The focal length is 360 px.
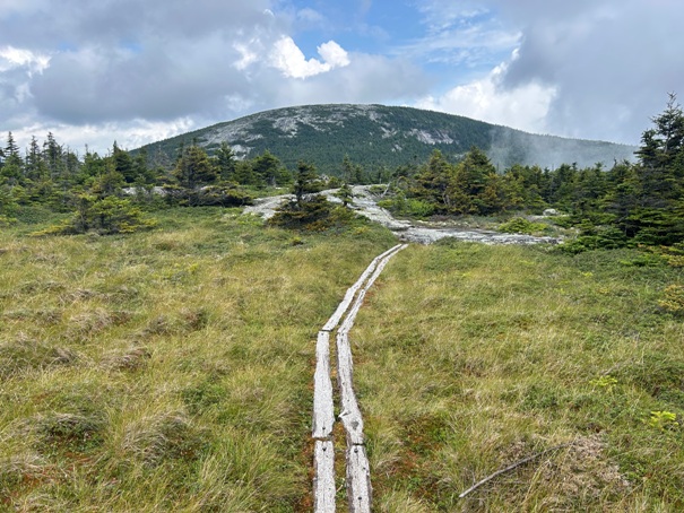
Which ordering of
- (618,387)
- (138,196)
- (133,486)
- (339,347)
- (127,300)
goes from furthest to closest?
(138,196) → (127,300) → (339,347) → (618,387) → (133,486)

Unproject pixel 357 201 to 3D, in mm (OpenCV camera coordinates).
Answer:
(1930, -6687, 44312)

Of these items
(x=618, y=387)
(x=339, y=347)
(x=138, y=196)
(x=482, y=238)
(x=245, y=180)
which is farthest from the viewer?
(x=245, y=180)

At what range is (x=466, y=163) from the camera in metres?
41.1

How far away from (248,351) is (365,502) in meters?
4.33

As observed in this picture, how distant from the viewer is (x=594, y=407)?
5754 mm

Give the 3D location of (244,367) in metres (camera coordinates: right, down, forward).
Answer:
(-1.93, 2.21, 7.22)

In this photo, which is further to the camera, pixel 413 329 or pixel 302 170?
pixel 302 170

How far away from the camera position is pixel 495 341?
8.43 metres

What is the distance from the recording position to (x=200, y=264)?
15.4 m

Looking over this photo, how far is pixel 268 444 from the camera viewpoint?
491 cm

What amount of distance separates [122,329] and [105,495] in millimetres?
5429

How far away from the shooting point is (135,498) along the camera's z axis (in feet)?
12.4

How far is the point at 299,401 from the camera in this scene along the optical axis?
6.40 meters

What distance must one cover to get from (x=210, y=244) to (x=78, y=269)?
7771 millimetres

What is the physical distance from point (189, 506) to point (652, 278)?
16087 mm

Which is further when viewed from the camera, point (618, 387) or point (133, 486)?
point (618, 387)

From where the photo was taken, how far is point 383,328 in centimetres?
993

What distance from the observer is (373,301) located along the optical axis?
42.0ft

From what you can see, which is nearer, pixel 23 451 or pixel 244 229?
pixel 23 451

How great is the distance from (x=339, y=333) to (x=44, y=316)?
6.85 meters

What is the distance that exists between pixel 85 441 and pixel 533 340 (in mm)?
8422

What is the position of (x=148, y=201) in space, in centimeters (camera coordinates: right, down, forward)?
(-1892, -537, 3556)
